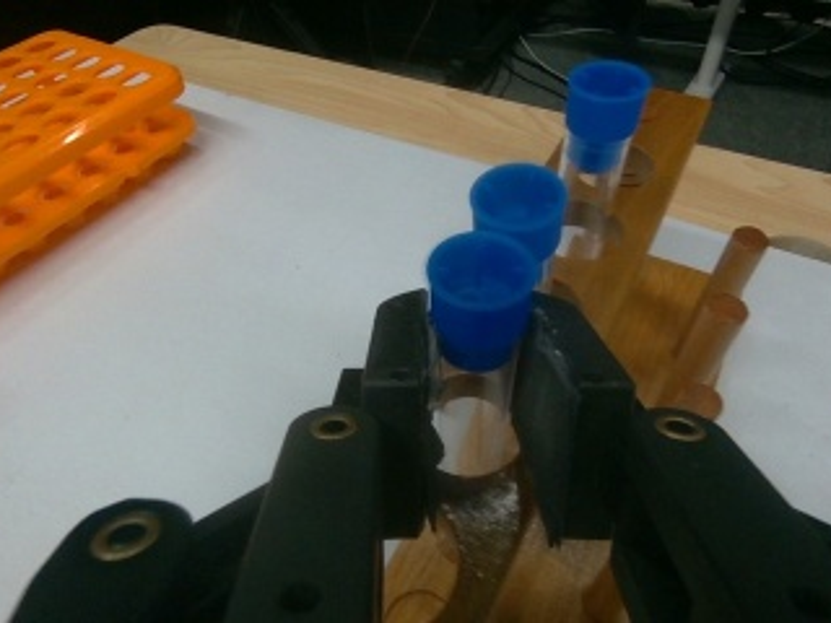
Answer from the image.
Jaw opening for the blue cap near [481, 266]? Around 0.012 metres.
